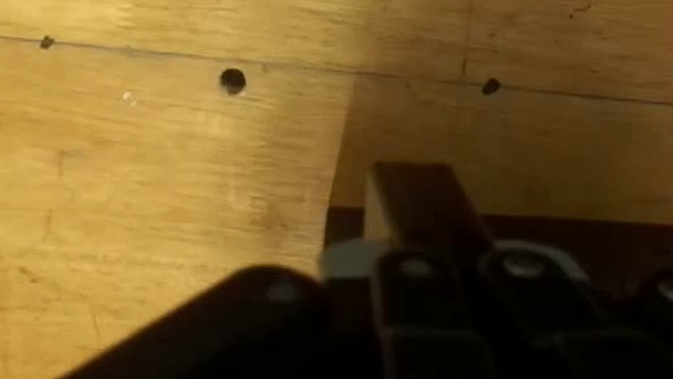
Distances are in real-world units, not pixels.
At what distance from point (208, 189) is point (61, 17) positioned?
0.08 meters

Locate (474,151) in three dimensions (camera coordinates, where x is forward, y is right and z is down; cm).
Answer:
(34.0, 4.8, -1.4)

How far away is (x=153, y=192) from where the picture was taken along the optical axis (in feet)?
1.14

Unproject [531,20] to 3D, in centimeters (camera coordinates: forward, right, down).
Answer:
(32.7, 6.6, -5.8)

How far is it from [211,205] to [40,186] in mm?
65

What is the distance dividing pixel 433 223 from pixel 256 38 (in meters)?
0.20

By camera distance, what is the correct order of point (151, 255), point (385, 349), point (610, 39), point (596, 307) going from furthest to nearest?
point (151, 255)
point (610, 39)
point (596, 307)
point (385, 349)

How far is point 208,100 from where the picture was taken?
338mm

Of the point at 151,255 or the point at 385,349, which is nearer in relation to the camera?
the point at 385,349

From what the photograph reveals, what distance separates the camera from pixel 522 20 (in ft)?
1.07

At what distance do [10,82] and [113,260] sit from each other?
0.252 feet

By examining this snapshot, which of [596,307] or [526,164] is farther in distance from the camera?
[526,164]

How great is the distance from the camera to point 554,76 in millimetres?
332

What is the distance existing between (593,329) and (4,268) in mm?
291

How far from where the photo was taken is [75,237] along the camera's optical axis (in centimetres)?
35.3

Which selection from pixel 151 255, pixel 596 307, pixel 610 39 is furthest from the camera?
pixel 151 255

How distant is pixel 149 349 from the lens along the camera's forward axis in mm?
108

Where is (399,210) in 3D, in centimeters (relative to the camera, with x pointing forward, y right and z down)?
(15.0, 1.0, 0.3)

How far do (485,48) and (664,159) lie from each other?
0.237 feet

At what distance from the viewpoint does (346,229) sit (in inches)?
13.26

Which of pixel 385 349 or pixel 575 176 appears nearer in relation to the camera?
pixel 385 349

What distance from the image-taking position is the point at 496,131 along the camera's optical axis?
13.30 inches

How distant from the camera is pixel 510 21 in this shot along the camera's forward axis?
0.33 meters
